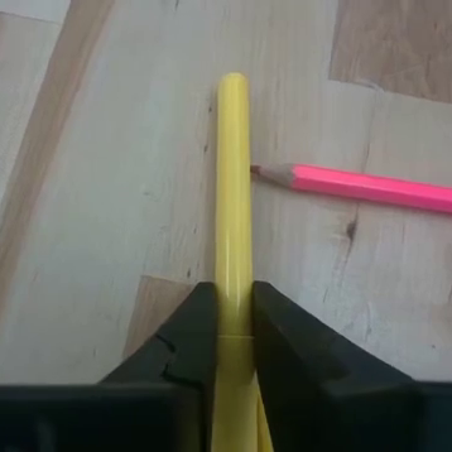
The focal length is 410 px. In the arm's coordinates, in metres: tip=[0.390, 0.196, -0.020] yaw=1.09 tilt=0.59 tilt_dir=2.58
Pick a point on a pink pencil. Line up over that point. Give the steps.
Pink pencil: pixel (429, 198)
Going straight down, the gripper lands at: (229, 299)
Gap right in the image ≈ 0.052 m
Gap up in the image ≈ 0.026 m
Image right, in the arm's axes = (cos(yaw), sin(yaw)) = (cos(1.09), sin(1.09)) = (0.462, 0.887)
Image up, in the arm's axes = (-sin(yaw), cos(yaw)) = (-0.887, 0.462)
Move = gap right × image right + gap up × image up = 0.052 × (0.462, 0.887) + 0.026 × (-0.887, 0.462) = (0.001, 0.058) m
Target = tip + move = (0.390, 0.196) + (0.001, 0.058) = (0.391, 0.254) m
Distance to move = √(0.001² + 0.058²) = 0.058 m
Already lined up (within 0.02 m)? 0.058 ≥ 0.02, so no
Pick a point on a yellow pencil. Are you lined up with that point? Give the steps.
Yellow pencil: pixel (230, 203)
Going straight down, the gripper lands at: (229, 299)
Gap right in the image ≈ -0.002 m
Gap up in the image ≈ 0.021 m
Image right, in the arm's axes = (cos(yaw), sin(yaw)) = (cos(1.09), sin(1.09)) = (0.462, 0.887)
Image up, in the arm's axes = (-sin(yaw), cos(yaw)) = (-0.887, 0.462)
Move = gap right × image right + gap up × image up = -0.002 × (0.462, 0.887) + 0.021 × (-0.887, 0.462) = (-0.020, 0.008) m
Target = tip + move = (0.390, 0.196) + (-0.020, 0.008) = (0.370, 0.204) m
Distance to move = √((-0.020)² + 0.008²) = 0.022 m
Lined up (within 0.02 m)? 0.022 ≥ 0.02, so no
